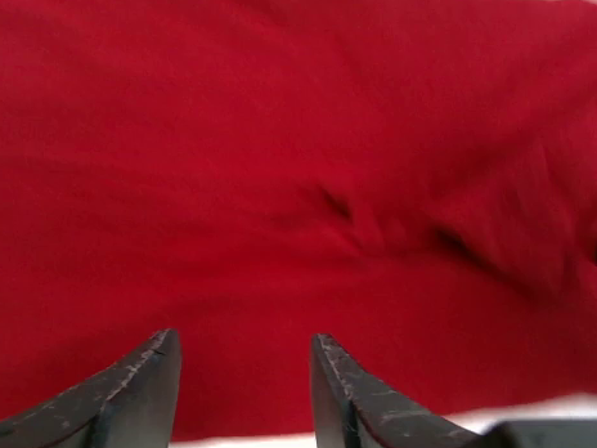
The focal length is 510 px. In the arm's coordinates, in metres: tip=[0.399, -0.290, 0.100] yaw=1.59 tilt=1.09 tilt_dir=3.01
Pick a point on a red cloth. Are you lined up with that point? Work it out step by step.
Red cloth: at (246, 162)
Going straight down, the gripper lands at: (203, 355)
Error right in the picture ≈ 0.019 m
Error up in the picture ≈ 0.091 m
Picture right, in the arm's axes = (cos(yaw), sin(yaw)) = (cos(1.59), sin(1.59)) = (-0.019, 1.000)
Picture up, in the arm's axes = (-sin(yaw), cos(yaw)) = (-1.000, -0.019)
Move = error right × picture right + error up × picture up = 0.019 × (-0.019, 1.000) + 0.091 × (-1.000, -0.019) = (-0.091, 0.017) m
New position = tip + move = (0.399, -0.290) + (-0.091, 0.017) = (0.308, -0.273) m
Distance to move = √((-0.091)² + 0.017²) = 0.093 m
Lined up (within 0.02 m)? 0.093 ≥ 0.02, so no
